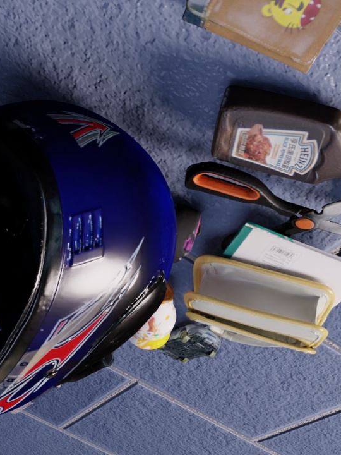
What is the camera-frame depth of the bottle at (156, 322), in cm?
76.2
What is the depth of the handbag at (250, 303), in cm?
69.3
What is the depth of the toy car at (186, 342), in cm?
82.0
